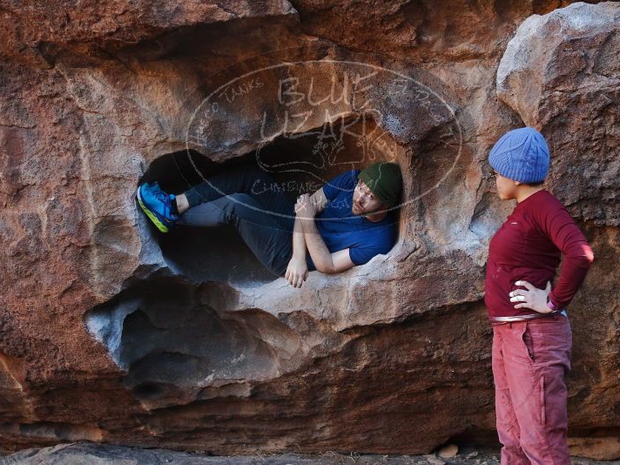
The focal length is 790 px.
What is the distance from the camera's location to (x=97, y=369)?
9.93ft

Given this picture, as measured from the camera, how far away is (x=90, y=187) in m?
2.81

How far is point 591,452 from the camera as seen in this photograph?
3.35 meters

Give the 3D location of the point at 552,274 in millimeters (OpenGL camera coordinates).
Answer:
(716, -125, -2308)

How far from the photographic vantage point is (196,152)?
2920 millimetres

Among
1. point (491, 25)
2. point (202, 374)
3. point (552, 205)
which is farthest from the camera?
point (202, 374)

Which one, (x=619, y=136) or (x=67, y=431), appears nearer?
(x=619, y=136)

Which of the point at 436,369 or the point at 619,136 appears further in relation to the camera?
the point at 436,369

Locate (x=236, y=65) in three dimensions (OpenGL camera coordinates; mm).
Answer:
(-261, 592, -2794)

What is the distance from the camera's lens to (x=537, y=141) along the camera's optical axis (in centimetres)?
221

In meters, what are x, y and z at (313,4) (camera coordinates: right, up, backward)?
(0.01, 0.74, -2.56)

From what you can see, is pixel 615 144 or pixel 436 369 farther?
pixel 436 369

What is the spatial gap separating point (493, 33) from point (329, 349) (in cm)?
129

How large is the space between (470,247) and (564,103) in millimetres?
594

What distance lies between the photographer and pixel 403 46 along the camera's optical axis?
8.72 ft

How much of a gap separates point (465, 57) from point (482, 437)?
1.67 metres

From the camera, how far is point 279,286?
3.00 m

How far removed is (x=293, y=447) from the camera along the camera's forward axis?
337 centimetres

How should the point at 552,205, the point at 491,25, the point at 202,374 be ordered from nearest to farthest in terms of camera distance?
the point at 552,205 < the point at 491,25 < the point at 202,374

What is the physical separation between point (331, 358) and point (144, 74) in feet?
4.14

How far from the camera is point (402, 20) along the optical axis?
257 cm

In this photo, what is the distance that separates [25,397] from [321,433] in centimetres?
123

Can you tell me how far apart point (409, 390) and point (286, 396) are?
495mm
